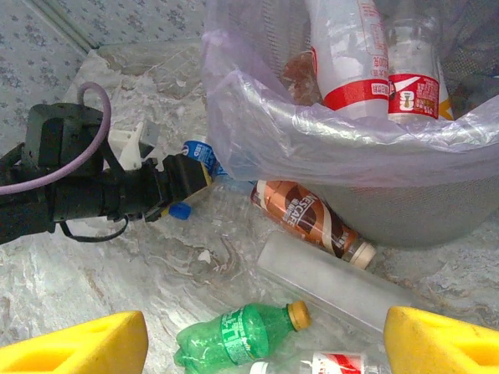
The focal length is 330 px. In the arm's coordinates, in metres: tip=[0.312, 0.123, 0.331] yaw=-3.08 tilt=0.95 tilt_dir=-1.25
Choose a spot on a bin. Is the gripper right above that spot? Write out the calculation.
Bin: at (462, 192)
Going straight down, the gripper lands at: (363, 350)
Error right in the picture ≈ 0.096 m
Error up in the picture ≈ 0.091 m
Picture right, in the arm's axes = (cos(yaw), sin(yaw)) = (cos(-3.08), sin(-3.08)) = (-0.998, -0.062)
Picture up, in the arm's axes = (-sin(yaw), cos(yaw)) = (0.062, -0.998)
Move = error right * picture right + error up * picture up = 0.096 * (-0.998, -0.062) + 0.091 * (0.062, -0.998) = (-0.090, -0.097) m
Goal = tip + move = (0.312, 0.123) + (-0.090, -0.097) = (0.222, 0.026) m
Length of the move = sqrt((-0.090)^2 + (-0.097)^2) = 0.132 m
Lined up (within 0.02 m)? 0.132 >= 0.02, so no
